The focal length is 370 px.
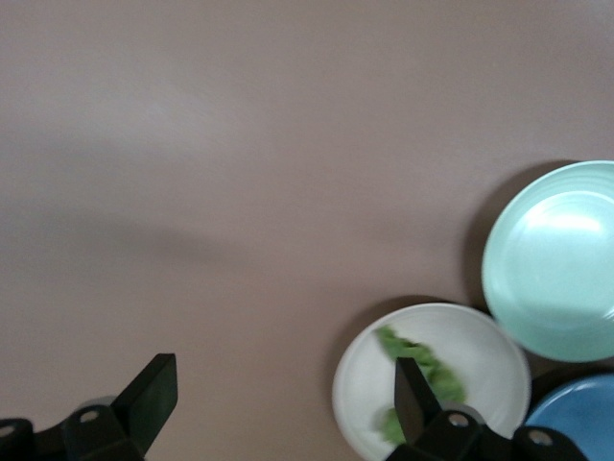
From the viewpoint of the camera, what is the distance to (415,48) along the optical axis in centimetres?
35.4

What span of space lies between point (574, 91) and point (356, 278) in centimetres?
27.8

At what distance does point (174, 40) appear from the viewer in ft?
1.182

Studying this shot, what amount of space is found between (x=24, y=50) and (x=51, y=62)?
0.091 ft

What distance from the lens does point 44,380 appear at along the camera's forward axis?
0.426 m

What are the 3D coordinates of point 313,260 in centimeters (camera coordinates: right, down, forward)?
(0.3, 2.7, 39.1)

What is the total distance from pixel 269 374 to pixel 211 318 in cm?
8.9

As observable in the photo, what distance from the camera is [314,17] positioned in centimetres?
35.3

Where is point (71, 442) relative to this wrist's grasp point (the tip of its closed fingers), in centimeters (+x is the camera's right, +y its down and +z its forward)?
(-5.0, -0.9, -7.1)

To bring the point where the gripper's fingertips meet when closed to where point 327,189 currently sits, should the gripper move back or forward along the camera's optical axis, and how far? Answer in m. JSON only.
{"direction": "forward", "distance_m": 0.214}

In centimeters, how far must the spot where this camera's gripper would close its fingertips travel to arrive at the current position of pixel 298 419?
29.7

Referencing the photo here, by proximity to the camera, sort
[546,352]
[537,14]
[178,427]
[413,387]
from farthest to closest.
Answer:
[178,427], [546,352], [537,14], [413,387]

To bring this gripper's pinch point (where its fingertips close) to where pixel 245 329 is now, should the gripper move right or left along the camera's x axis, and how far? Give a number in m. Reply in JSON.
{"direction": "left", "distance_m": 0.061}

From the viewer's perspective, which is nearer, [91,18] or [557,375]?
[91,18]

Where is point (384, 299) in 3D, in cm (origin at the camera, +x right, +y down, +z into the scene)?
(7.9, 6.8, 39.5)

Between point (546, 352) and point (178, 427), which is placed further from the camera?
point (178, 427)

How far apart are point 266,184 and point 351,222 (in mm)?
95

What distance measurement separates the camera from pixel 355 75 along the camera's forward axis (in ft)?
1.181

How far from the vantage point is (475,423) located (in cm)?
10.3

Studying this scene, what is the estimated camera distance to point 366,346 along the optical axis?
39.0 cm

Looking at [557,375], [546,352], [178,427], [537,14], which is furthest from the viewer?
[178,427]

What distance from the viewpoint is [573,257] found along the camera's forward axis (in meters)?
0.374

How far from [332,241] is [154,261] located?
19.1 cm

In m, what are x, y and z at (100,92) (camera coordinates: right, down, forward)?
(-0.211, -0.143, 0.371)

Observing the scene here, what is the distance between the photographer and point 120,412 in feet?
0.371

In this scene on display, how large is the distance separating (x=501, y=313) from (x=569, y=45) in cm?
26.4
